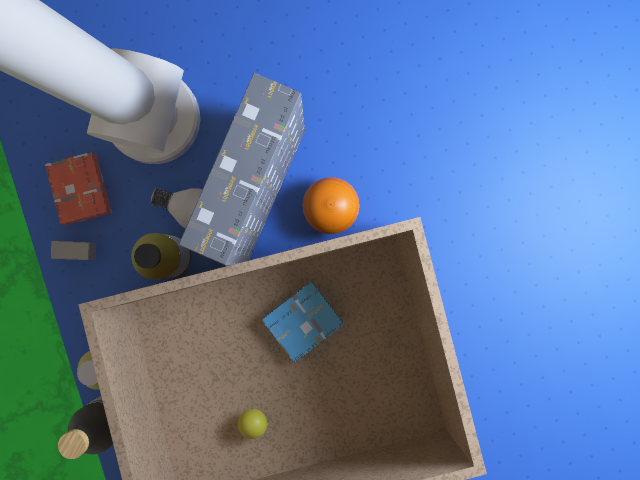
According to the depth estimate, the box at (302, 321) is 119.9 cm from the camera.
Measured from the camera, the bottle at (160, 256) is 107.1 cm away.
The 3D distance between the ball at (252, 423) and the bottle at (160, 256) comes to 27.1 cm.
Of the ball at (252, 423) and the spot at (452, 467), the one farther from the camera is the ball at (252, 423).
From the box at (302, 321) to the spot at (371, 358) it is 11.2 cm.
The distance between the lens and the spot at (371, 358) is 122.7 cm.
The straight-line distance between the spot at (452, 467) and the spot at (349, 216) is 34.7 cm.
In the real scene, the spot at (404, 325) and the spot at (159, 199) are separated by 37.5 cm, point to point.
